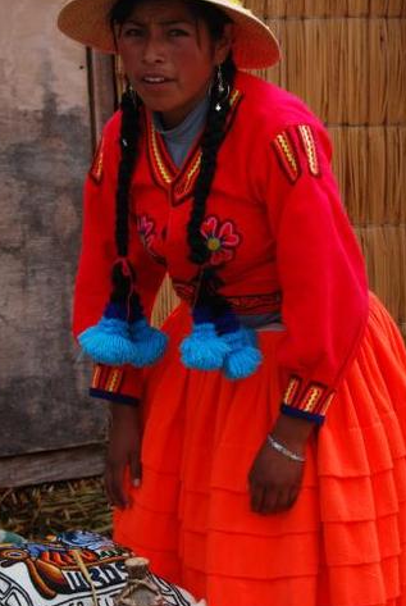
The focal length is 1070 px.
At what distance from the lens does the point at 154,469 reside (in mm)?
2438

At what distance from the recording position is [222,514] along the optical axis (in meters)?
2.27

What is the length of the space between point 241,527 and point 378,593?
0.31 meters

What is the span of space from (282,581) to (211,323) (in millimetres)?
554

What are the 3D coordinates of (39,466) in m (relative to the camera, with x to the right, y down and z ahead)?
(-0.65, 0.65, 4.20)

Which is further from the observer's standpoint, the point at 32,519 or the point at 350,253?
the point at 32,519

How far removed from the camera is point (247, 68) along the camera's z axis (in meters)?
2.43

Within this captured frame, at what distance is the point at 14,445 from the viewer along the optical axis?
4146 millimetres

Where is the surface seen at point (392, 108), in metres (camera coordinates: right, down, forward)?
(0.74, -0.76, 4.19)

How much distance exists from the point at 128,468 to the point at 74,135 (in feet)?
5.80

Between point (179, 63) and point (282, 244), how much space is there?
0.42m

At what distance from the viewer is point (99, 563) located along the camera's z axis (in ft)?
6.91

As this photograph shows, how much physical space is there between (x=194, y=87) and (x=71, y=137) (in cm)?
185

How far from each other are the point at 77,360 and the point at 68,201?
615 mm

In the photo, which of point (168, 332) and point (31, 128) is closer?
point (168, 332)

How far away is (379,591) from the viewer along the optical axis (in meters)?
2.23

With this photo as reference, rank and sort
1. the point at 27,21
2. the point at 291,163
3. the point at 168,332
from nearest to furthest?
the point at 291,163, the point at 168,332, the point at 27,21

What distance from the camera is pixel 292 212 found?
2095mm

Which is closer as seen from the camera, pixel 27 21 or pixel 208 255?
pixel 208 255

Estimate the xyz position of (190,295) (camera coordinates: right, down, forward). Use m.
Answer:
(-0.03, -0.02, 2.41)

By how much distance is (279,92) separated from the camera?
2.26 meters

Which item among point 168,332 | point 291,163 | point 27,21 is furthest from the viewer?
point 27,21

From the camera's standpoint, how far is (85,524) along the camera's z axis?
13.5ft
